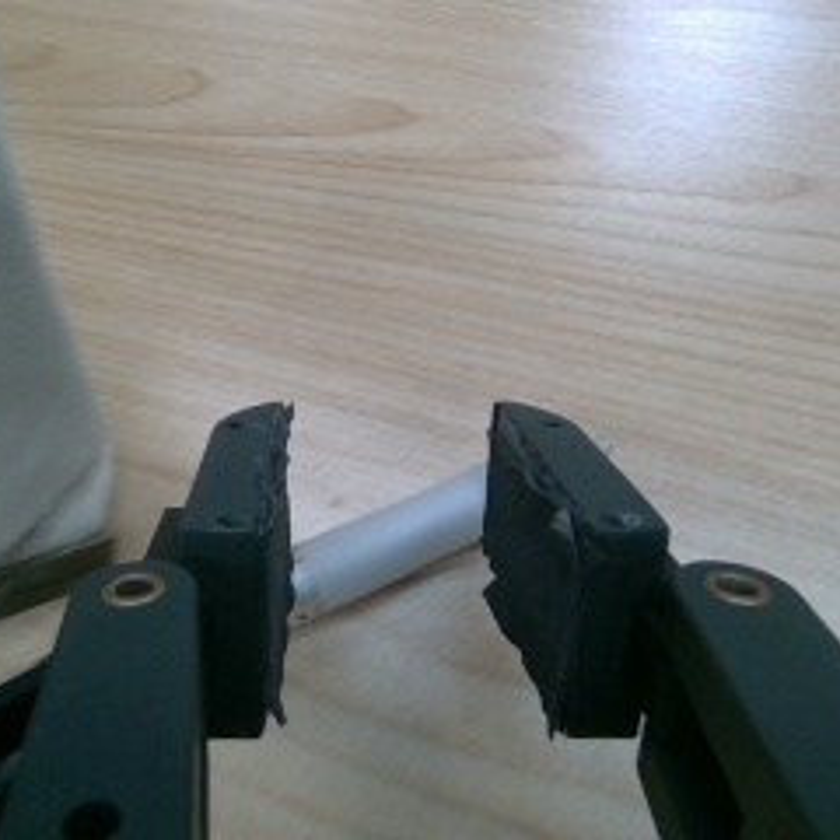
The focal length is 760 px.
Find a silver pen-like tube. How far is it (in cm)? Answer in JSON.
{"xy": [393, 533], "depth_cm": 12.3}
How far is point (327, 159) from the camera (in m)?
0.168
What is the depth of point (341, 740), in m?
0.116
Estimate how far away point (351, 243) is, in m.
0.157
